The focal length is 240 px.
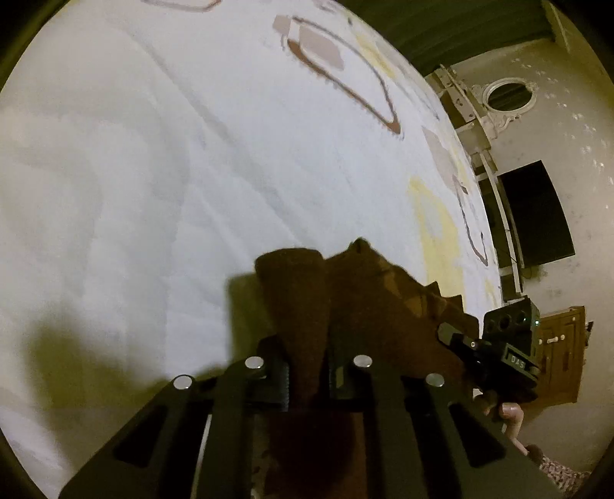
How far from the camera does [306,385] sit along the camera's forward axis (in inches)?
3.18

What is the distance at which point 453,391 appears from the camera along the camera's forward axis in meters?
0.06

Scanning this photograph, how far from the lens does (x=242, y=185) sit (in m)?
0.14

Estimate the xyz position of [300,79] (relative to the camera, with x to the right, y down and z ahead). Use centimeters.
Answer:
(-0.8, -18.9, 19.9)

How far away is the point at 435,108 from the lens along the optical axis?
70.7 centimetres

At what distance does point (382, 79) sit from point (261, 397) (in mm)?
551

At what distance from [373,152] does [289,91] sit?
0.12 metres

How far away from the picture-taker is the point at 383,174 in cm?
24.2

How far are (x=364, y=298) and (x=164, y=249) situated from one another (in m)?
0.12

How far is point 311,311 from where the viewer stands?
0.332 feet

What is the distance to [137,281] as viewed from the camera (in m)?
0.09

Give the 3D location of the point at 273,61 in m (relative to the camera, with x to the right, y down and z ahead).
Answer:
(-0.036, -0.203, 0.182)

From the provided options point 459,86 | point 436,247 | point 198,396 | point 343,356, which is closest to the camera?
point 198,396

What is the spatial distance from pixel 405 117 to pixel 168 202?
44.1 cm

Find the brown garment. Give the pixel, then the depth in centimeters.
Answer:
(368, 307), 13.9 centimeters

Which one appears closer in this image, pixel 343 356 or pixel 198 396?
pixel 198 396

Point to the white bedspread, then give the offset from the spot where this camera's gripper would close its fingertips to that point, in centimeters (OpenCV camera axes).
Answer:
(161,161), offset (-8.2, -8.8, -2.4)

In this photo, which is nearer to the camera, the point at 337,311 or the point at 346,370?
the point at 346,370

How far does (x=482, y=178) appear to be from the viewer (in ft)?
4.40
